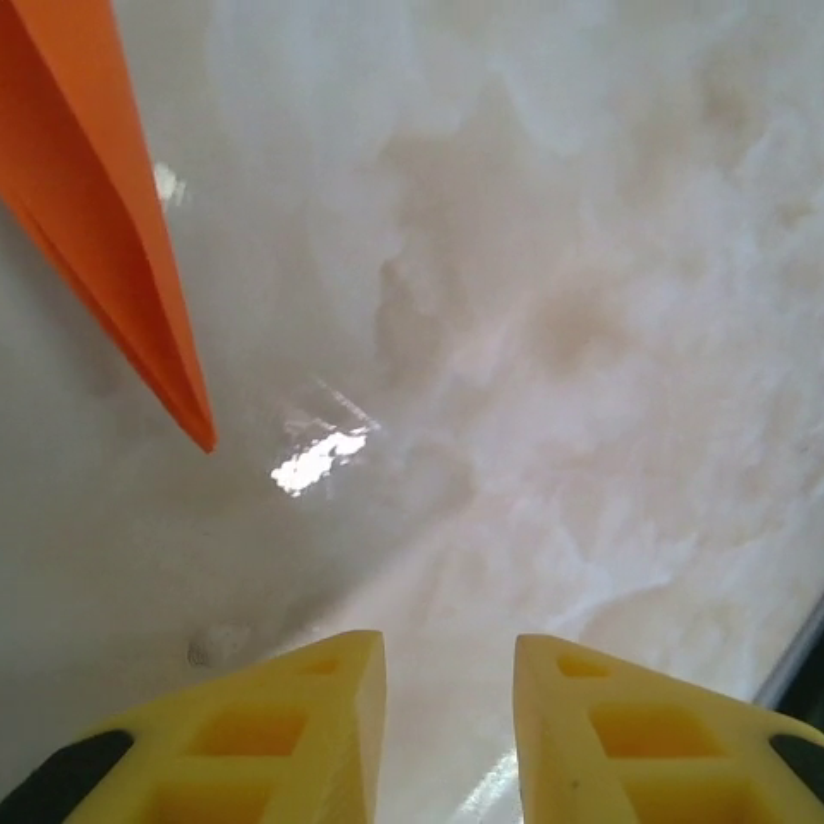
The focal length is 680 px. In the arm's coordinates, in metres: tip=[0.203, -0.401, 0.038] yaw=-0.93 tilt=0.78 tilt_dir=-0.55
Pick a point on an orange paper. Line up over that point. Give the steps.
Orange paper: pixel (23, 78)
Spot straight below the gripper: (355, 606)
Gap right in the picture ≈ -0.041 m
Gap up in the picture ≈ 0.072 m
Picture right, in the arm's axes = (cos(yaw), sin(yaw)) = (cos(-0.93), sin(-0.93)) = (0.598, -0.802)
Picture up, in the arm's axes = (-sin(yaw), cos(yaw)) = (0.802, 0.598)
Move = gap right · picture right + gap up · picture up = -0.041 · (0.598, -0.802) + 0.072 · (0.802, 0.598) = (0.033, 0.076) m
New position = tip + move = (0.203, -0.401) + (0.033, 0.076) = (0.236, -0.325) m
Length of the move = √(0.033² + 0.076²) = 0.083 m
Lined up already (within 0.02 m)? 0.083 ≥ 0.02, so no
